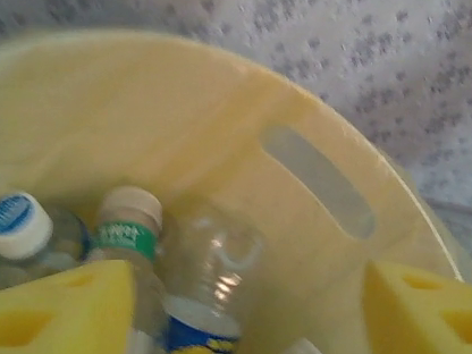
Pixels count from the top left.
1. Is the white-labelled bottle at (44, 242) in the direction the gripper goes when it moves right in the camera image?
no
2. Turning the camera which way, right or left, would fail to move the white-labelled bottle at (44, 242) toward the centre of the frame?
right
